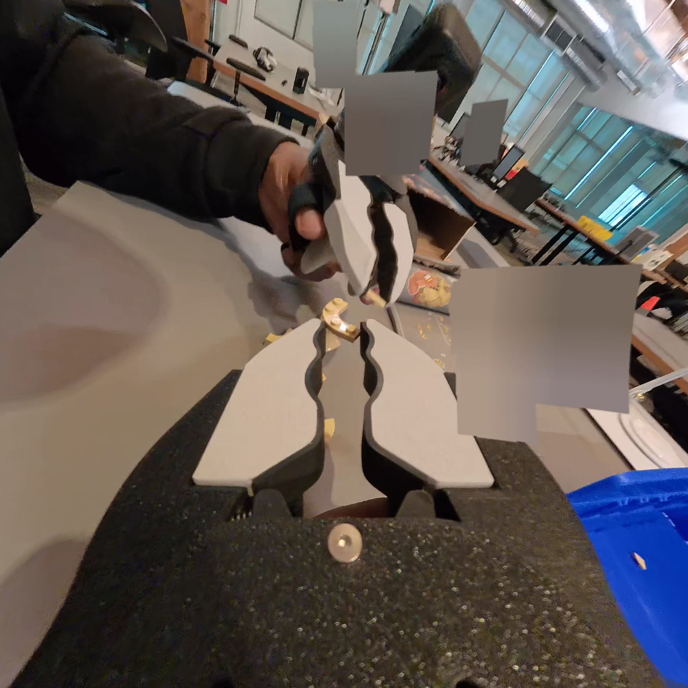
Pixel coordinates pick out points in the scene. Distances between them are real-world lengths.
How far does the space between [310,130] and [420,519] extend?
1.991 meters

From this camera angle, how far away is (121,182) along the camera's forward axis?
0.882 ft

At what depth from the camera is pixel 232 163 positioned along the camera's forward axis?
26.2 centimetres

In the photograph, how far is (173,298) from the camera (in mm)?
222

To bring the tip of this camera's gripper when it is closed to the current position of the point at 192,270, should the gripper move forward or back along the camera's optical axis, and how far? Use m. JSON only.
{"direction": "forward", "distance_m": 0.105}

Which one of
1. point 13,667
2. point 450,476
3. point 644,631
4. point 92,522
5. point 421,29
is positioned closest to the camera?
point 450,476

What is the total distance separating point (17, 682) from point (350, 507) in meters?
0.147

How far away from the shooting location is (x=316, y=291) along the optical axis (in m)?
0.303

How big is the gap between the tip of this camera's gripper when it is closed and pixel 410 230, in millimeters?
117

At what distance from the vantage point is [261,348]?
22.4 cm

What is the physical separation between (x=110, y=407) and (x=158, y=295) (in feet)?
0.312

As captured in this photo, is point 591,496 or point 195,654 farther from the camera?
point 591,496

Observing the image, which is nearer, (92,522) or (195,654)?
(195,654)

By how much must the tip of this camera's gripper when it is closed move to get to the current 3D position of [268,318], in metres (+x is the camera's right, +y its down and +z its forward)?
(-0.064, -0.012, 0.104)

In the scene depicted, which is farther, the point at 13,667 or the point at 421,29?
the point at 421,29

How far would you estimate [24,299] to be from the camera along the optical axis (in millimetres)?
175

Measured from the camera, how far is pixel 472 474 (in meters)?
0.065

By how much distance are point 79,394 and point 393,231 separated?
8.15 inches

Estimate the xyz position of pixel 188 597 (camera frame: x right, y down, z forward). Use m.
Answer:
(-0.023, 0.038, 0.043)

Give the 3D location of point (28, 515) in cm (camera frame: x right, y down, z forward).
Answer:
(-12.9, 7.0, 11.8)

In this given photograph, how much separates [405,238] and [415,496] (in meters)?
0.182

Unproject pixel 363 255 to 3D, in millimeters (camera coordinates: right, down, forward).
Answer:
(11, -50, 162)

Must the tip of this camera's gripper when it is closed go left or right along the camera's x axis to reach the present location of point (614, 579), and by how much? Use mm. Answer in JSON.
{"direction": "right", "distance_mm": 199}

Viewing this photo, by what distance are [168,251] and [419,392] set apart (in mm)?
260

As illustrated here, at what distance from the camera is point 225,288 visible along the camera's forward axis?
0.252 m

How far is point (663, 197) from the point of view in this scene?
4.786 m

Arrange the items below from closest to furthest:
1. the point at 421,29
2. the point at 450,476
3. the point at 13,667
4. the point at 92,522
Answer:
the point at 450,476, the point at 13,667, the point at 92,522, the point at 421,29
